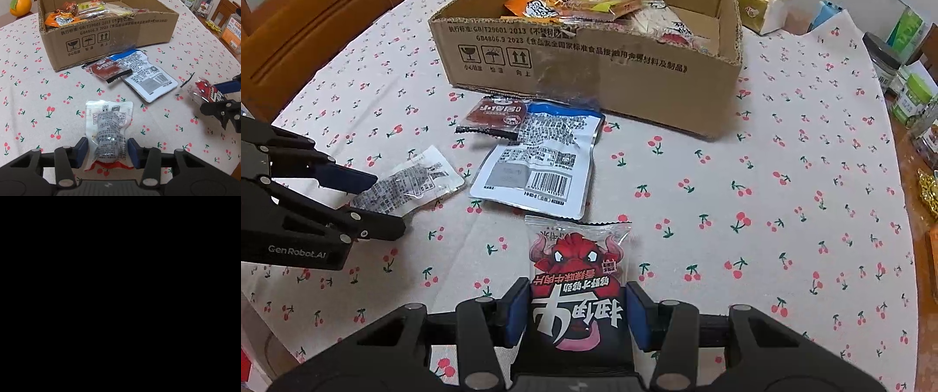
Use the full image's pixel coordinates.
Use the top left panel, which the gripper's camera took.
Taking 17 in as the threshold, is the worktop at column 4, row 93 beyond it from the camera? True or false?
false
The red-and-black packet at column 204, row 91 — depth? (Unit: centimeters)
17.8 cm
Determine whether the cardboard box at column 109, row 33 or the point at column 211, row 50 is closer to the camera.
the cardboard box at column 109, row 33
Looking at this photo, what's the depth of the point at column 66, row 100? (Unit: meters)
0.192 m
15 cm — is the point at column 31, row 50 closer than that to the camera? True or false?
false
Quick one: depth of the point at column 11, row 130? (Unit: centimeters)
15.5 cm
